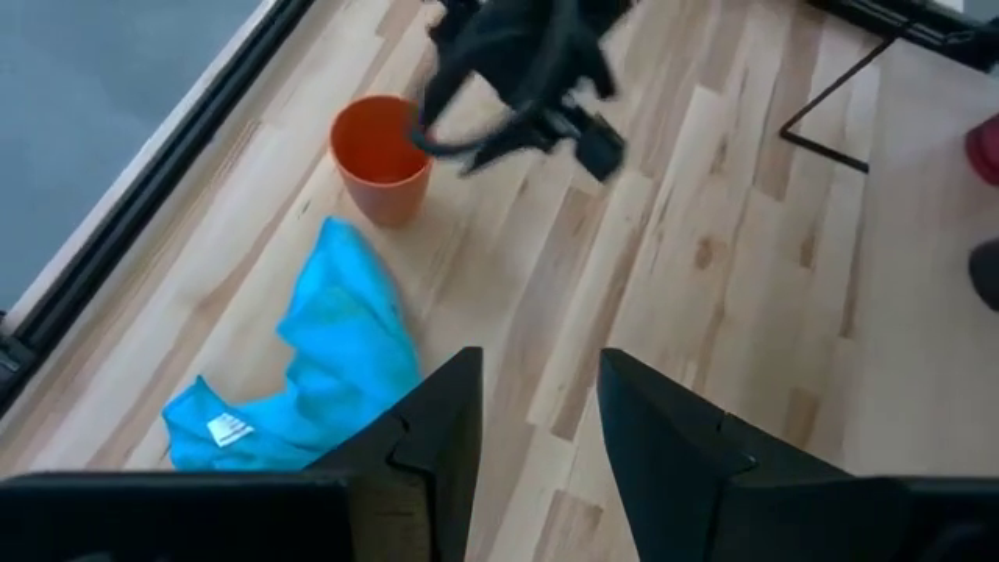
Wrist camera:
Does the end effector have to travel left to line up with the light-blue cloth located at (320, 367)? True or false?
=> True.
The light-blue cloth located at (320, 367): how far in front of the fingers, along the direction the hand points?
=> 9.4 in.
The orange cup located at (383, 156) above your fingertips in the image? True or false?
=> True.
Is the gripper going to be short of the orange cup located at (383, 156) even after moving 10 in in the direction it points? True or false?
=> True.
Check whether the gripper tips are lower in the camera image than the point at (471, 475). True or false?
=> False.
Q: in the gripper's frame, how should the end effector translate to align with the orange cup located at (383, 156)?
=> Left: 4.6 in, up: 0.4 in.
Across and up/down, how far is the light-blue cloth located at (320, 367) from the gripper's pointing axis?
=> Left: 5.8 in, down: 5.2 in.
